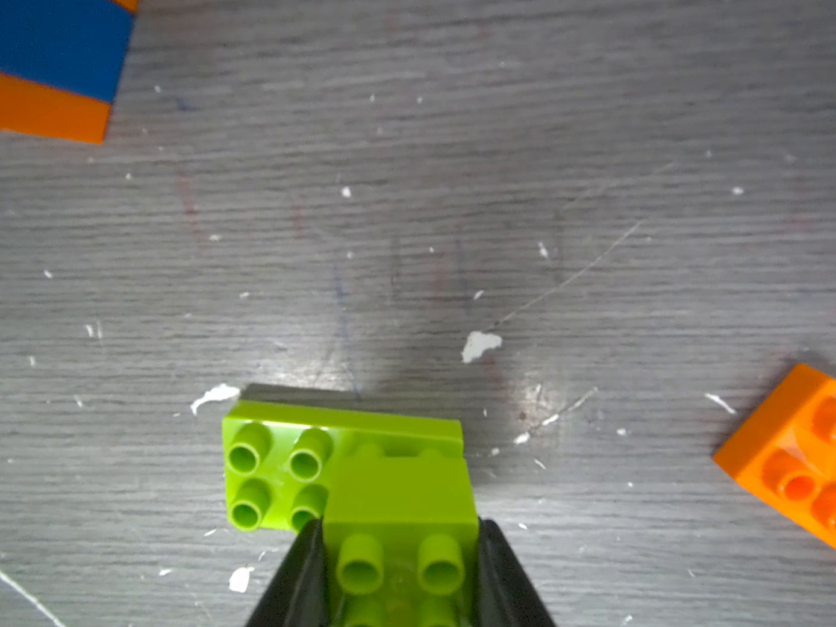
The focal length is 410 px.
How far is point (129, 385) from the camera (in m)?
0.113
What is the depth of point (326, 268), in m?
0.101
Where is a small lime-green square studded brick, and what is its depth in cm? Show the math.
Position in the image: (399, 512)
Opposite edges: (326, 548), (475, 549)
Size in the image = √((475 − 326)² + (549 − 548)²) = 149 px
Actual size ≈ 3.0 cm
Depth = focal length × actual size / size in the image = 410 × 3.0 / 149 = 8.3 cm
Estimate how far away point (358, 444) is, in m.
0.101
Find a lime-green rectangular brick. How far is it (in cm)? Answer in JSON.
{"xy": [286, 445], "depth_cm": 10.3}
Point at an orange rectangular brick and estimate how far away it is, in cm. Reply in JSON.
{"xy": [821, 455], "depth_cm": 9.6}
